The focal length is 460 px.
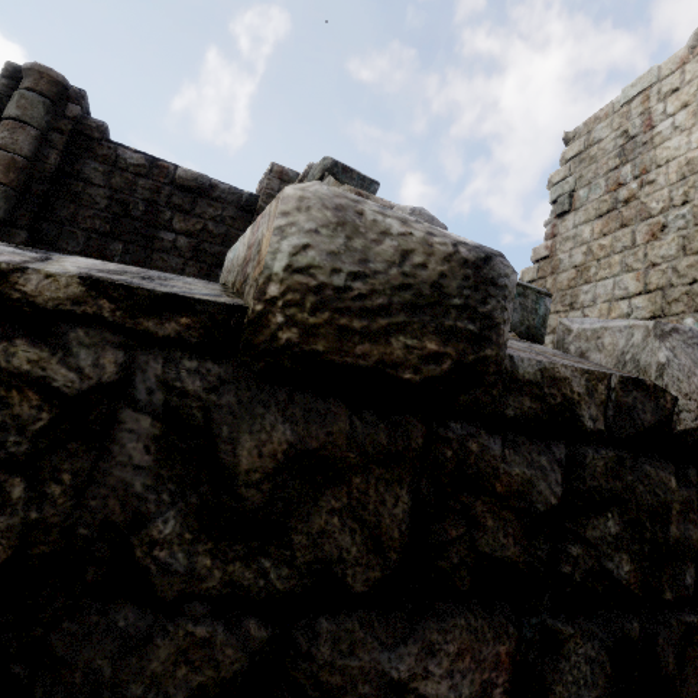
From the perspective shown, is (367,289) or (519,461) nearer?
(367,289)

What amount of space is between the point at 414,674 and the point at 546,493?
56 centimetres

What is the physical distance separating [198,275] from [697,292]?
8.89 metres

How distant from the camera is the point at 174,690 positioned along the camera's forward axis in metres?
0.92

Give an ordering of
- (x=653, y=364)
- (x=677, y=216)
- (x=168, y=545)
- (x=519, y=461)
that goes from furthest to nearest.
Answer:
(x=677, y=216), (x=653, y=364), (x=519, y=461), (x=168, y=545)

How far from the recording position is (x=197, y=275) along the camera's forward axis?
32.8 feet

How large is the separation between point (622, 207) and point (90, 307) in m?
8.61

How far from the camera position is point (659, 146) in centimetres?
688

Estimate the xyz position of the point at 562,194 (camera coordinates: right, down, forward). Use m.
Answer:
(4.38, -3.17, 9.01)

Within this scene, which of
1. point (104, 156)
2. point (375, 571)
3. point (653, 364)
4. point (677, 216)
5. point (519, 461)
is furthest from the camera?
point (104, 156)

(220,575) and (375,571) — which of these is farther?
(375,571)

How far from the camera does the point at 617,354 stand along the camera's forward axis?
1735mm

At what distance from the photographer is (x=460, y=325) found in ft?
3.61

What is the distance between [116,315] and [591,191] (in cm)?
935

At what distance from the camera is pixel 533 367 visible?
1.29 m

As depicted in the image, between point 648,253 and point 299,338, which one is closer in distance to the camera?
point 299,338

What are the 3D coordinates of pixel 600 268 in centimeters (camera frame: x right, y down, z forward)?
(434, -140, 762)

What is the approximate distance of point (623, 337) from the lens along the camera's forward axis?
1746 mm

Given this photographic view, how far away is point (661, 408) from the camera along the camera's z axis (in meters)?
1.50

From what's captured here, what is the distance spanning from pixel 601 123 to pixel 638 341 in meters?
8.80

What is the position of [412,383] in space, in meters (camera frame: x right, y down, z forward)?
(0.15, 0.08, 1.04)

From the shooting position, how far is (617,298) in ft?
23.3

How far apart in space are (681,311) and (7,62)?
12.1 m
